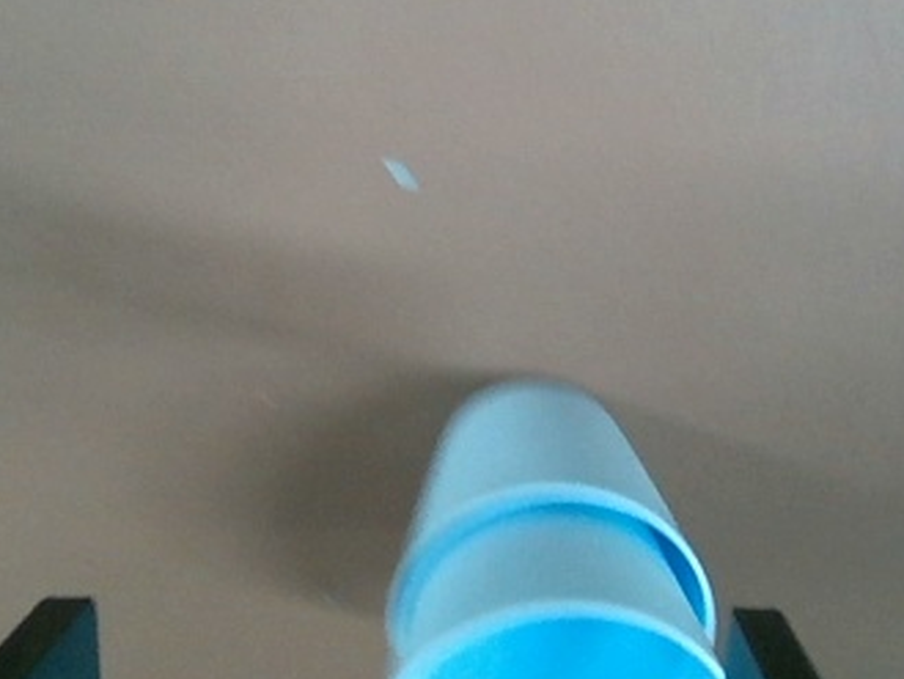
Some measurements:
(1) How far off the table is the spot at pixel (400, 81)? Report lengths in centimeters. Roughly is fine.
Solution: 0
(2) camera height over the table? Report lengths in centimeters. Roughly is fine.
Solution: 29
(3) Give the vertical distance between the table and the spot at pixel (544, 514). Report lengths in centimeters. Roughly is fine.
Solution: 9
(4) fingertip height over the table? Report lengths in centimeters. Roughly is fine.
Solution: 16
